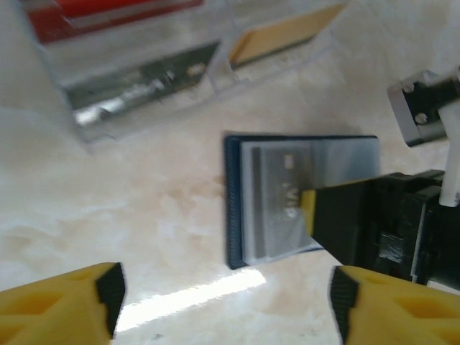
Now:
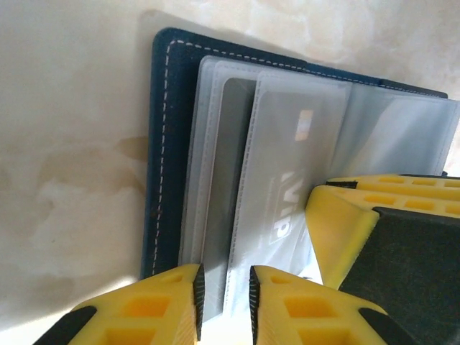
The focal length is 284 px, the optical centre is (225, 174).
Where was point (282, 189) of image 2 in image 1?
[285, 190]
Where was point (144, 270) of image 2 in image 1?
[228, 232]
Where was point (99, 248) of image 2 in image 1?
[210, 222]
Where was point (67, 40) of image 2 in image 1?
[197, 145]
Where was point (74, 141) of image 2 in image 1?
[200, 179]
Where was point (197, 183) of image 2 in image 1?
[245, 189]
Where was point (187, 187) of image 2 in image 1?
[242, 191]
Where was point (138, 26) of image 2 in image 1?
[217, 137]
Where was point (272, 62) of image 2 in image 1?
[268, 139]
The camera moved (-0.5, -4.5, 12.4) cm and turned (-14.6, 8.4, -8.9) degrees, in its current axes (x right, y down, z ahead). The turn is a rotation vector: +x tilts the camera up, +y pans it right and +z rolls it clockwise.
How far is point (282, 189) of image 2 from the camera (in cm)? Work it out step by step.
Match in image 1: (285, 190)
Lens distortion: small
Corrected for the turn = (285, 190) rotated by (14.6, -8.4, 8.9) degrees = (245, 123)
Disparity in y = 123 − 189 = -66 px
Pixels from centre = 123 − 174 = -51 px
Depth = (focal length × move down − pixels from centre × move ahead) ÷ disparity = (284 × (-4.5) − (-51) × 12.4) ÷ (-66) = (-1278 − (-632.4)) ÷ (-66) = -645.6 ÷ (-66) = 9.8 cm
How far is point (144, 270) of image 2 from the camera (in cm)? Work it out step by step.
Match in image 1: (228, 232)
Lens distortion: small
Corrected for the turn = (228, 232) rotated by (14.6, -8.4, 8.9) degrees = (183, 156)
Disparity in y = 156 − 270 = -114 px
Pixels from centre = 156 − 174 = -18 px
Depth = (focal length × move down − pixels from centre × move ahead) ÷ disparity = (284 × (-4.5) − (-18) × 12.4) ÷ (-114) = (-1278 − (-223.2)) ÷ (-114) = -1054.8 ÷ (-114) = 9.3 cm
